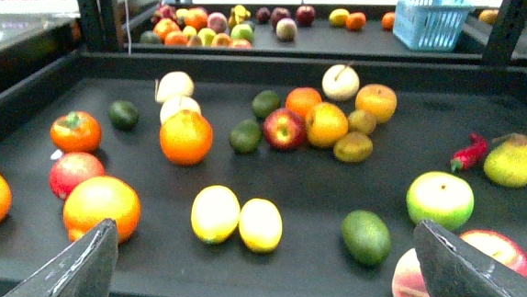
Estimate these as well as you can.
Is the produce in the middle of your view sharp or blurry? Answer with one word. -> Sharp
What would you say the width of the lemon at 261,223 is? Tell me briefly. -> Looks like 59 mm.
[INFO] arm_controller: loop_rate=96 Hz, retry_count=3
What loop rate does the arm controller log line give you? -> The loop rate in the log line is 96 Hz.
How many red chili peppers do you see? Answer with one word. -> One
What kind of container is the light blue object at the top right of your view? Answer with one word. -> Basket
